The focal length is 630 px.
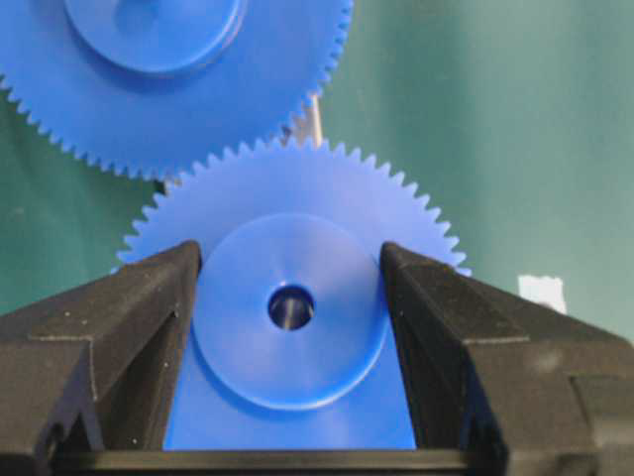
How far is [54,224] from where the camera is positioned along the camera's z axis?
0.761 feet

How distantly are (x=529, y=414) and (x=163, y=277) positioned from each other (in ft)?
0.237

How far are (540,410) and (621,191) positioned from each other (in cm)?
15.9

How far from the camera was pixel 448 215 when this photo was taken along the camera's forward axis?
21.8 centimetres

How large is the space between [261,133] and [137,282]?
0.213 feet

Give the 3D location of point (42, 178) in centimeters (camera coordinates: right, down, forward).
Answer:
(-9.6, -2.0, 23.1)

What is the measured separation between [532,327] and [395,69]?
5.41 inches

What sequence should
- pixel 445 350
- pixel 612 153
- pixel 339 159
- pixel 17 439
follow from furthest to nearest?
pixel 612 153 → pixel 339 159 → pixel 445 350 → pixel 17 439

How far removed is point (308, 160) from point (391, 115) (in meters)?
0.069

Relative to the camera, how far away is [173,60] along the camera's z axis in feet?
0.522

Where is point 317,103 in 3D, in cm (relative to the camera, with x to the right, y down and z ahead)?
(0.4, -4.5, 21.8)

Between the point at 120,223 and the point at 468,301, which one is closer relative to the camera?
the point at 468,301

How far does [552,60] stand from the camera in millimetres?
208

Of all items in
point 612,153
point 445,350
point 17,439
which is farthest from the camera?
point 612,153

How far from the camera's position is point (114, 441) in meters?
0.109

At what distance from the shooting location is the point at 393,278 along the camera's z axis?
0.135 metres

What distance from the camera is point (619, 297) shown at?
0.699 feet

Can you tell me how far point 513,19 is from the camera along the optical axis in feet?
0.683

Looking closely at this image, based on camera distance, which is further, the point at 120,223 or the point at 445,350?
the point at 120,223

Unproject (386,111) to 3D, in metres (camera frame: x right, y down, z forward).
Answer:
(0.028, -0.042, 0.216)

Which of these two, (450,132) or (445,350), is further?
(450,132)

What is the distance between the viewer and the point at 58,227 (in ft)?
0.761

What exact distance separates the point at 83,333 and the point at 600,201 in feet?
0.588
